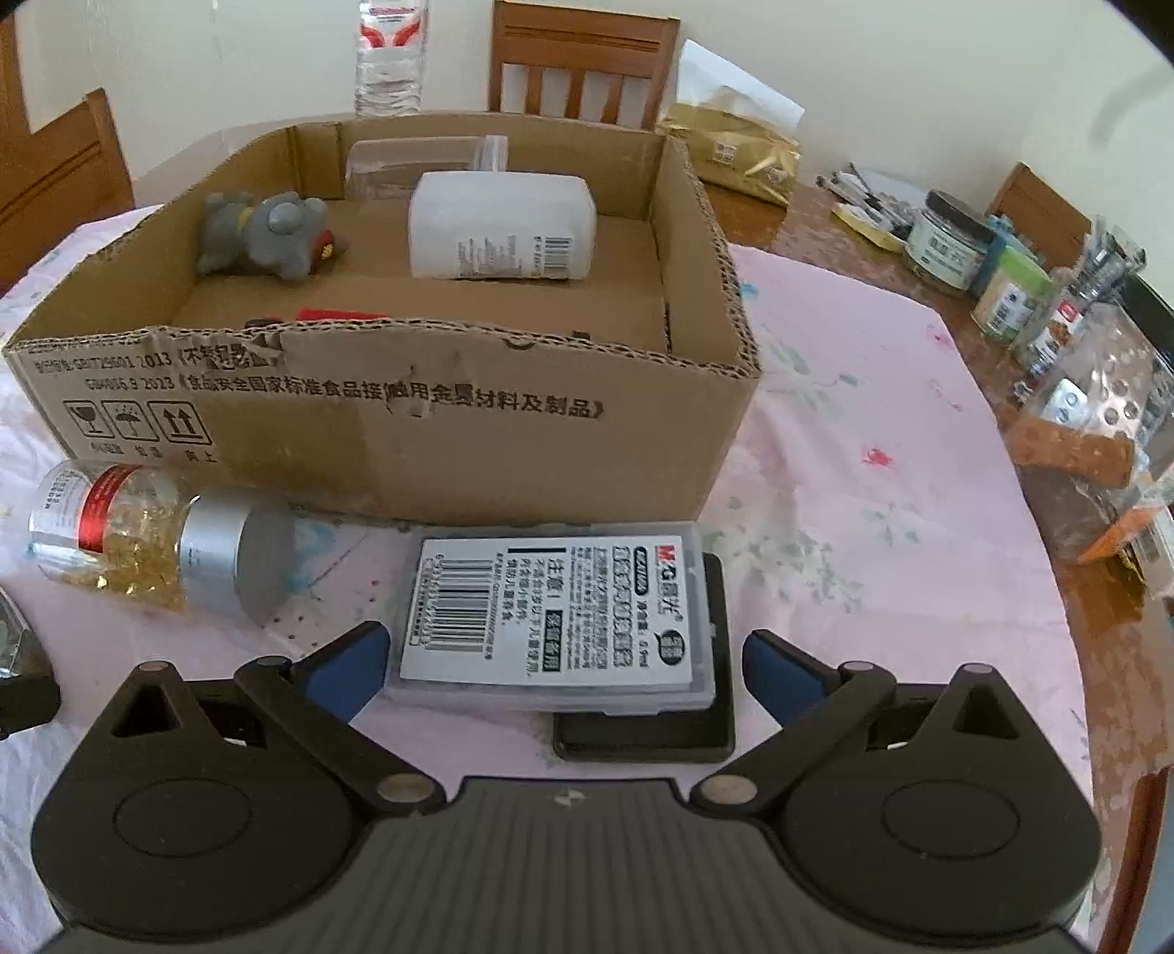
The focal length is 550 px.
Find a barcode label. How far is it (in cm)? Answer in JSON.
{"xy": [557, 616], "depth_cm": 14.4}
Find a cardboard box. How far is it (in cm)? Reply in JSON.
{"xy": [412, 410], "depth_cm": 13.2}
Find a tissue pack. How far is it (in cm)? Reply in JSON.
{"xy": [734, 147], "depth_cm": 38.5}
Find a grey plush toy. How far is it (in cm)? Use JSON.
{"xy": [265, 235], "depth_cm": 20.4}
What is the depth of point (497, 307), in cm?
22.7
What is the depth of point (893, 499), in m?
0.210
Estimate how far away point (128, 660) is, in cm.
13.2
